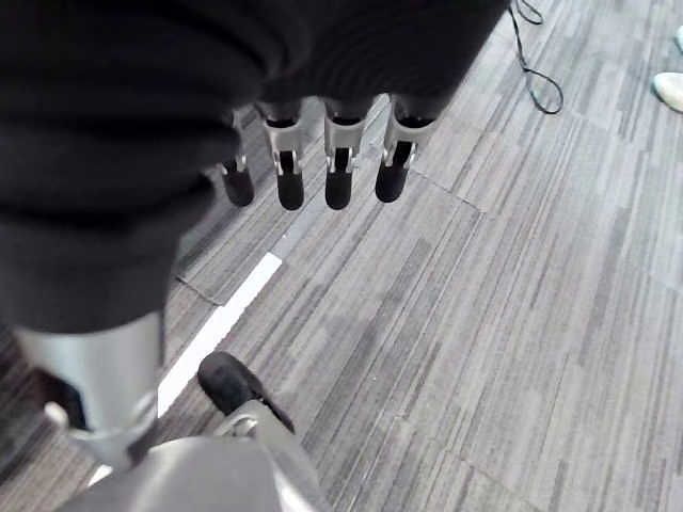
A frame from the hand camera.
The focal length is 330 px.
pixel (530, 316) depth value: 641 millimetres
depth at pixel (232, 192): 172 millimetres
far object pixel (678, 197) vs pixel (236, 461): pixel (678, 197)
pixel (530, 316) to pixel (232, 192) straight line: 647 millimetres
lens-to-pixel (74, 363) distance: 70 millimetres
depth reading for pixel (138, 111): 53 millimetres
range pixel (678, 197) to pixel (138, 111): 1192 millimetres
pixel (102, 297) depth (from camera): 65 millimetres
